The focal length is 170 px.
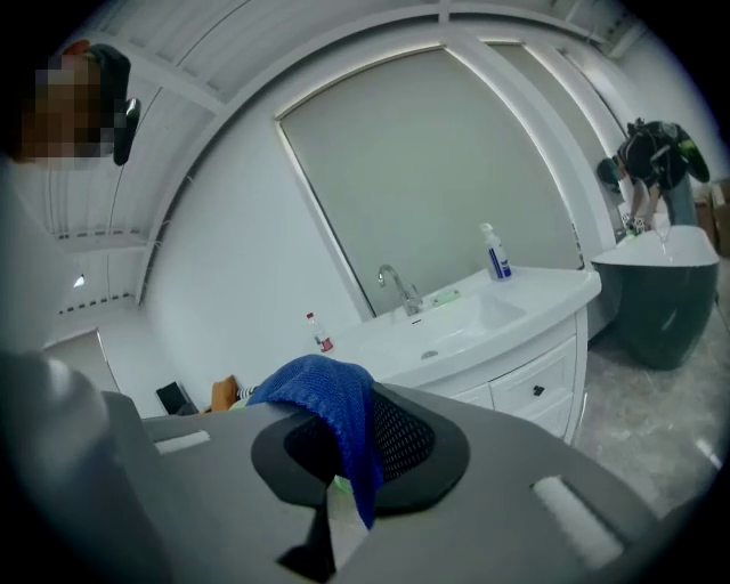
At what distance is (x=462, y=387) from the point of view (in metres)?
0.372

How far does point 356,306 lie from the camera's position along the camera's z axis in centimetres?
91.6

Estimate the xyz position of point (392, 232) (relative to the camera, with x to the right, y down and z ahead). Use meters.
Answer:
(0.161, -0.365, 0.943)

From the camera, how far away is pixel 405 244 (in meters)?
0.942

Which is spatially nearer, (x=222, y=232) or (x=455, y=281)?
(x=455, y=281)

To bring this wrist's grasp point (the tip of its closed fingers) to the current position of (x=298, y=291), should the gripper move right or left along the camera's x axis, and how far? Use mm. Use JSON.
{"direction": "left", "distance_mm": 380}

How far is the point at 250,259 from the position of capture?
39.96 inches

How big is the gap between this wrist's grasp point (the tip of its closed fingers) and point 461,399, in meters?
0.437

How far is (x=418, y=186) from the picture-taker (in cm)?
85.8

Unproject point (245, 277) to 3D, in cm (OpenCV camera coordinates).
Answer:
(-82.0, -12.6, 105.0)

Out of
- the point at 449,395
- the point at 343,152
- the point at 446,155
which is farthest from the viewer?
the point at 343,152

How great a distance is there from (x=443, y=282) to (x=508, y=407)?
70.9cm

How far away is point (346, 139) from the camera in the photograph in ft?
2.885

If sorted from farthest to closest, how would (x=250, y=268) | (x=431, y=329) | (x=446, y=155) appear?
(x=250, y=268) > (x=446, y=155) > (x=431, y=329)

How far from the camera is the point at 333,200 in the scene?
97.8 centimetres

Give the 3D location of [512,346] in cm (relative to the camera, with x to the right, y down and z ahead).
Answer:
(31.6, 10.7, 29.3)

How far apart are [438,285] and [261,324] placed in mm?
1177

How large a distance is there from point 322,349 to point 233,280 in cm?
90.2

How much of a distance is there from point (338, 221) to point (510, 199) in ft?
3.441

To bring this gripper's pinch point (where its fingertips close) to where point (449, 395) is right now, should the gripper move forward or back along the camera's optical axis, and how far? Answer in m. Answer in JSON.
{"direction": "forward", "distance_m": 0.276}

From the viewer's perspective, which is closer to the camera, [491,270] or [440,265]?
[491,270]

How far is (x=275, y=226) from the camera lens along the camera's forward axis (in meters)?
0.931

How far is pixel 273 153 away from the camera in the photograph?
2.800 feet

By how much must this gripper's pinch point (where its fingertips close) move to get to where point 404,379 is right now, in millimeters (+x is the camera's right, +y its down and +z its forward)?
(95, 133, 251)

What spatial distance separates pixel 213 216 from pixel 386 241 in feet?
4.493

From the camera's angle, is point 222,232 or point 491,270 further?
point 222,232

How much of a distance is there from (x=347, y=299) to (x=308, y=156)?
1.008 m
